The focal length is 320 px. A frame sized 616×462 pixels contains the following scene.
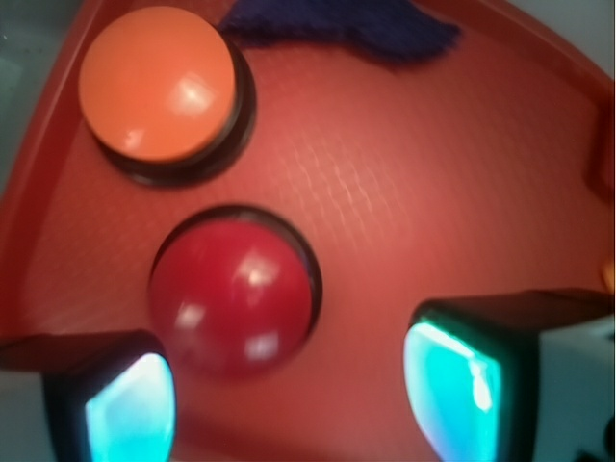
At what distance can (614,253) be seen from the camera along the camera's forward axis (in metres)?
0.186

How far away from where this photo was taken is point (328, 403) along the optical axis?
6.73 inches

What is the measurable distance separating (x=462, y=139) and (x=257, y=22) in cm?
12.9

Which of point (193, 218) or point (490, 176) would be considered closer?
point (193, 218)

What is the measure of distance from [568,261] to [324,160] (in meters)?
0.164

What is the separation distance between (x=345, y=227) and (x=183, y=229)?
0.083 m

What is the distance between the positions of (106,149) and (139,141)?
25mm

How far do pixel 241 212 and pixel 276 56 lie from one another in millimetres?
91

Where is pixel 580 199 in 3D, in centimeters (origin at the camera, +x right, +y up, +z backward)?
(18.2, 2.3, -18.4)

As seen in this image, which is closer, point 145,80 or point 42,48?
point 145,80

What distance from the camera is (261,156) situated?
6.62 inches

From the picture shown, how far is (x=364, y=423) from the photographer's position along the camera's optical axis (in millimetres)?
173

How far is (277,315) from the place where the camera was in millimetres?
131

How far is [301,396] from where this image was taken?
17.0cm

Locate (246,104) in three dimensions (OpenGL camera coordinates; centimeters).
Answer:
(-2.2, 6.3, -15.1)

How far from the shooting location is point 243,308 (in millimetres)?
128

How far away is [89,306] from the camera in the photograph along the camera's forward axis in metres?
0.161

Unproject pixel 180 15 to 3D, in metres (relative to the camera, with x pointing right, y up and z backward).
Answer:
(-0.050, 0.098, -0.134)

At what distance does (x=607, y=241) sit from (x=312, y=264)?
200mm

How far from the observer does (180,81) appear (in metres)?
0.134
